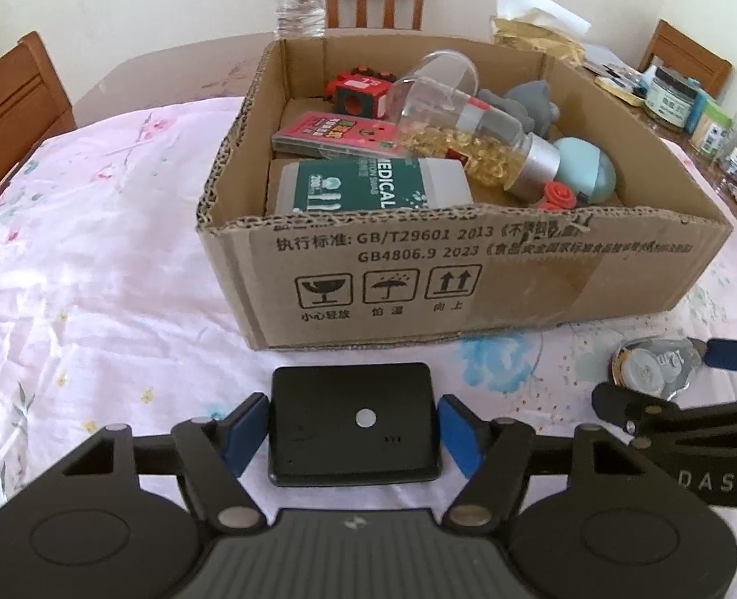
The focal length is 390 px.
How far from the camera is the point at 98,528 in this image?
46 mm

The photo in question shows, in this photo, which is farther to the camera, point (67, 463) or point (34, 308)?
point (34, 308)

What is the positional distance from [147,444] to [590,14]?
62.18 inches

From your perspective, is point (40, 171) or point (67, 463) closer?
point (67, 463)

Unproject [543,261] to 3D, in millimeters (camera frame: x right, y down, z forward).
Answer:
(67, -15, 140)

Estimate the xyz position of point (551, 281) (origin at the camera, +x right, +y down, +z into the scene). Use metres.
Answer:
(0.076, -0.008, 0.150)

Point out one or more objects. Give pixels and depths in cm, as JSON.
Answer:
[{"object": "flat black box", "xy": [353, 423], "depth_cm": 14.1}, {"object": "capsule bottle", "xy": [469, 129], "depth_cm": 19.3}, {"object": "cardboard box", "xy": [516, 275], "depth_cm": 14.5}, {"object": "green-labelled medical tub", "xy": [359, 192], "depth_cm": 15.7}]

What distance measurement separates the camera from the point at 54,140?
30.6 cm

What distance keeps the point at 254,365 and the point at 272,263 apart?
0.204 feet

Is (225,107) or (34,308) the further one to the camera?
(225,107)

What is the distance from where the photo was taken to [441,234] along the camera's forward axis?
0.405ft

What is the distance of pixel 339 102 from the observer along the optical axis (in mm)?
270

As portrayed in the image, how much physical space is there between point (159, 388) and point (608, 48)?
1.646m

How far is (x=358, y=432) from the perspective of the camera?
0.139 m

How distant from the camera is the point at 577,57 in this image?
39.3 centimetres

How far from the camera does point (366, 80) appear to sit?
10.44 inches

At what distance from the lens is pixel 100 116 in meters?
0.340

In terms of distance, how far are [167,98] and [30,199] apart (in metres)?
0.188
